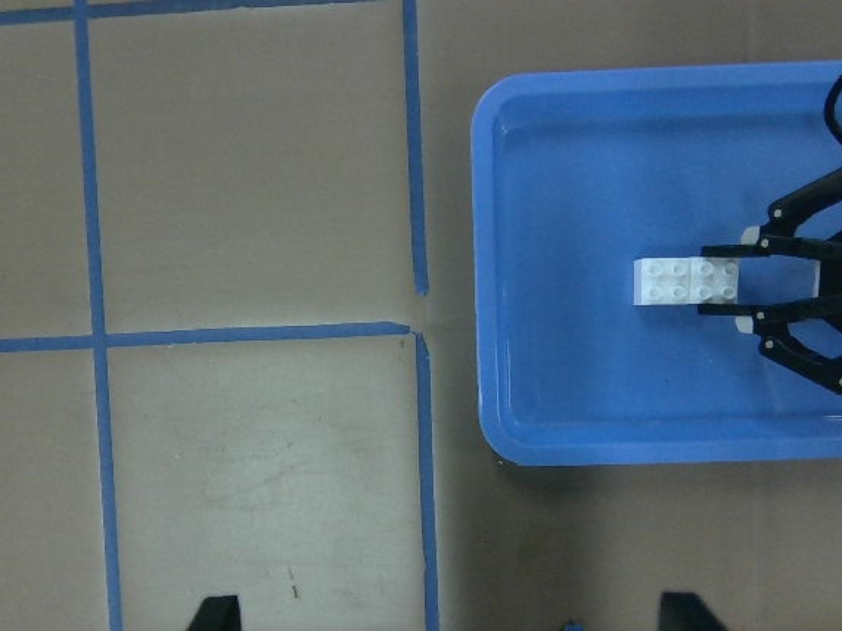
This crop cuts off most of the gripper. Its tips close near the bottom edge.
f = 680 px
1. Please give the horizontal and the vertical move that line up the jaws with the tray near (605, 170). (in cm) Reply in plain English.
13.4 cm to the right and 15.5 cm up, then it's aligned.
